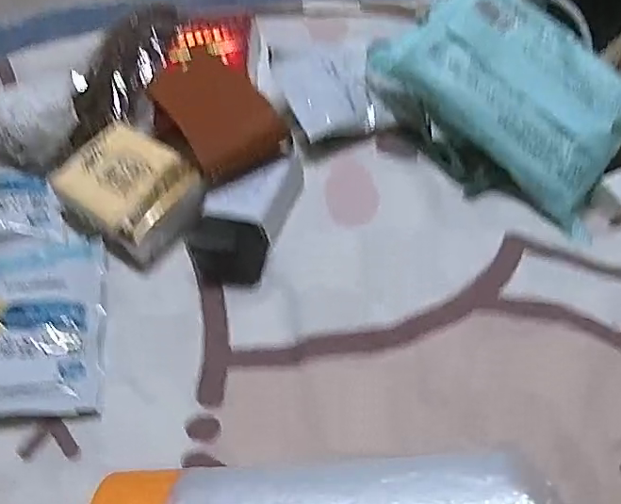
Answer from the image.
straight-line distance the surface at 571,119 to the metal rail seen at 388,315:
no metal rail in this image
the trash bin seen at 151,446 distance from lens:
not in the image
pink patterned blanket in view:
yes
